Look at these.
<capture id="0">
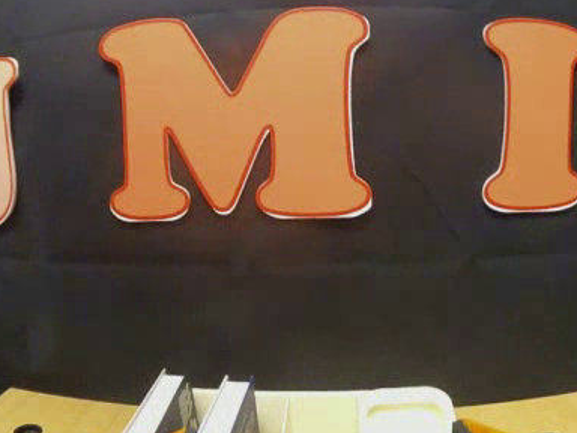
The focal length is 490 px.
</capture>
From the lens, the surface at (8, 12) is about 64.0 centimeters away.
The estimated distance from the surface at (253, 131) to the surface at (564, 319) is 56.1 centimeters.
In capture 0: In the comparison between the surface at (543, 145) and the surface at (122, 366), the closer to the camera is the surface at (543, 145).
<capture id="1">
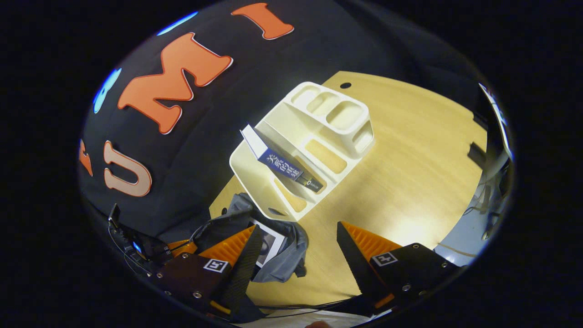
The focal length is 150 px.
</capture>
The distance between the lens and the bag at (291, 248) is 32.4 centimeters.
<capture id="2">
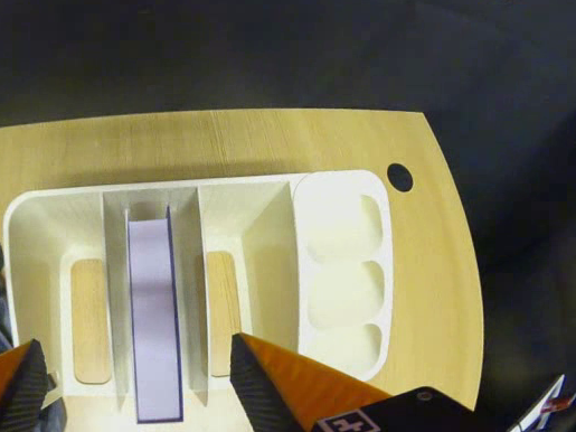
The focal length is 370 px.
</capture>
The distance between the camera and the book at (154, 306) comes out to 19.7 centimeters.
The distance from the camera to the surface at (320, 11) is 31.8 centimeters.
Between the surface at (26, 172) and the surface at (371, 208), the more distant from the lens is the surface at (26, 172).
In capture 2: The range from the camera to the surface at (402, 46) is 41.1 centimeters.
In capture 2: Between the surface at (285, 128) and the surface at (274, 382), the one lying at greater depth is the surface at (285, 128).
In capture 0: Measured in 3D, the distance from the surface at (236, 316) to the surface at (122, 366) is 24.9 centimeters.
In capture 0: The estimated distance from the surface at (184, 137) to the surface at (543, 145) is 48.1 centimeters.
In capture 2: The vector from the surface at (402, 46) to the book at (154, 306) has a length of 44.1 centimeters.
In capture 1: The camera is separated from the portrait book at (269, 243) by 37.3 centimeters.
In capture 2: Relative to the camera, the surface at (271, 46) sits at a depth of 37.2 centimeters.
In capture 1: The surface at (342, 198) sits 36.4 centimeters from the camera.
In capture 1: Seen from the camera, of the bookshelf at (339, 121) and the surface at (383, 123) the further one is the surface at (383, 123).
